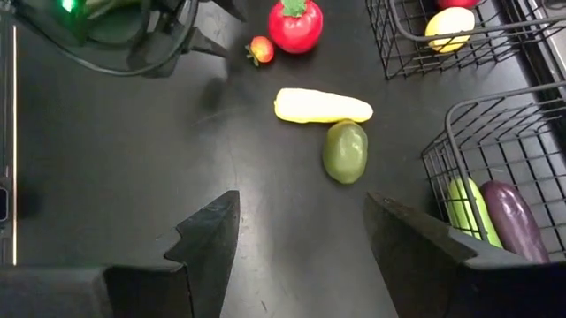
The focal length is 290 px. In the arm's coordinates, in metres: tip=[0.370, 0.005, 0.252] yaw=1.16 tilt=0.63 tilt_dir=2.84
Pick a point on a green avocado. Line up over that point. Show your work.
Green avocado: pixel (345, 151)
Spot straight below the gripper: (307, 225)
Error right in the image ≈ 0.045 m
Error up in the image ≈ 0.080 m
Image right, in the arm's axes = (cos(yaw), sin(yaw)) = (cos(1.16), sin(1.16)) = (0.399, 0.917)
Image up, in the arm's axes = (-sin(yaw), cos(yaw)) = (-0.917, 0.399)
Move = error right * image right + error up * image up = 0.045 * (0.399, 0.917) + 0.080 * (-0.917, 0.399) = (-0.055, 0.073) m
New position = tip + move = (0.370, 0.005) + (-0.055, 0.073) = (0.315, 0.078) m
Distance to move = sqrt((-0.055)^2 + 0.073^2) = 0.091 m
Lined up before moving (within 0.02 m)? 0.091 >= 0.02, so no
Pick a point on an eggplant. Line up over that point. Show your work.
Eggplant: pixel (511, 216)
Spot straight below the gripper: (307, 225)
Error right in the image ≈ 0.218 m
Error up in the image ≈ 0.006 m
Image right, in the arm's axes = (cos(yaw), sin(yaw)) = (cos(1.16), sin(1.16)) = (0.399, 0.917)
Image up, in the arm's axes = (-sin(yaw), cos(yaw)) = (-0.917, 0.399)
Move = error right * image right + error up * image up = 0.218 * (0.399, 0.917) + 0.006 * (-0.917, 0.399) = (0.081, 0.202) m
New position = tip + move = (0.370, 0.005) + (0.081, 0.202) = (0.451, 0.207) m
Distance to move = sqrt(0.081^2 + 0.202^2) = 0.218 m
Lined up before moving (within 0.02 m)? 0.218 >= 0.02, so no
